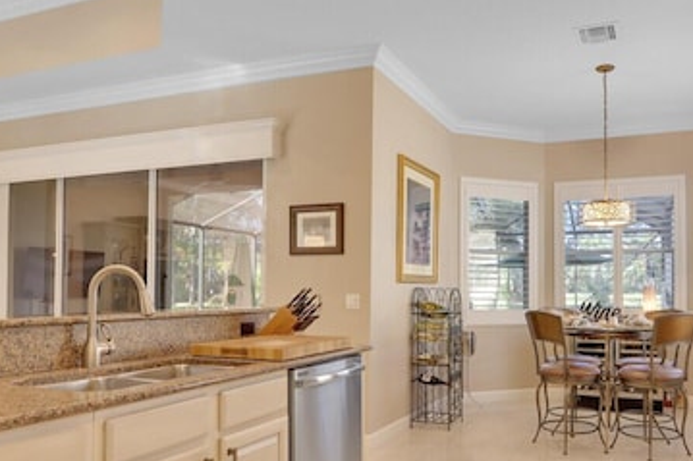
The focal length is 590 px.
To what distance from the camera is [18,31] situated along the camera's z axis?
5047 mm

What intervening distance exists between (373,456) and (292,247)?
5.51ft

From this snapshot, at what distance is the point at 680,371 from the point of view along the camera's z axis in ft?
13.2

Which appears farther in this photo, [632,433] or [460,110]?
[460,110]

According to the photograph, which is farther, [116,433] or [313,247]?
[313,247]

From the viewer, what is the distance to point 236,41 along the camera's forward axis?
4.50 meters

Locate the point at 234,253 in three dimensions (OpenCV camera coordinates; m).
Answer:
(-0.89, 0.20, 4.97)

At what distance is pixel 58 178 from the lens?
19.2 feet

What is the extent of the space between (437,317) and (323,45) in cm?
235

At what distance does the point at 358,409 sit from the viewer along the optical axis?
2973mm

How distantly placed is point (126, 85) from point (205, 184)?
1164 mm

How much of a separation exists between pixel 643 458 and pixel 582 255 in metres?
2.62

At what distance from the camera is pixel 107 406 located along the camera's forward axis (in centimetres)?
169

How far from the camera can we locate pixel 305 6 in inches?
155

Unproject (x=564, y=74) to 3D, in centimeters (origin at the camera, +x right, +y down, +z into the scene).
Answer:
(181, -128, 478)

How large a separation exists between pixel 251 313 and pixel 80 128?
11.5ft

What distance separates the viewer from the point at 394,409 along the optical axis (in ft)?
15.3

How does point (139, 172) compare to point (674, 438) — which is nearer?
point (674, 438)

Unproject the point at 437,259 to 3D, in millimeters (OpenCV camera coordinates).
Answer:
(878, 281, 5538)

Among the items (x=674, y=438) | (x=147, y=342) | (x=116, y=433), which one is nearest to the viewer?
(x=116, y=433)

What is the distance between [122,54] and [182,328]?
2.70 m

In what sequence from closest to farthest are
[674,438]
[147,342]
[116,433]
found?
1. [116,433]
2. [147,342]
3. [674,438]

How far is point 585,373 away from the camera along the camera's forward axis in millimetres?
4176
